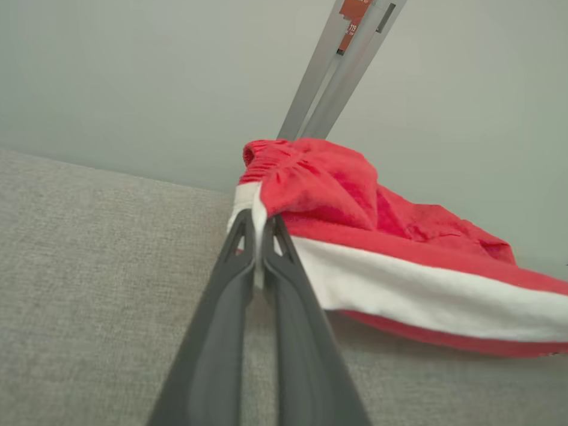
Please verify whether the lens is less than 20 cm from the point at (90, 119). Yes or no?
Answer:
no
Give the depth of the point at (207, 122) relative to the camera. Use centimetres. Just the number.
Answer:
44.4
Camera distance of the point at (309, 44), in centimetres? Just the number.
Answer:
38.6
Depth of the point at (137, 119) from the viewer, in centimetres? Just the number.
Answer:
42.5
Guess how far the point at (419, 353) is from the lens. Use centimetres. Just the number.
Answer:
18.5
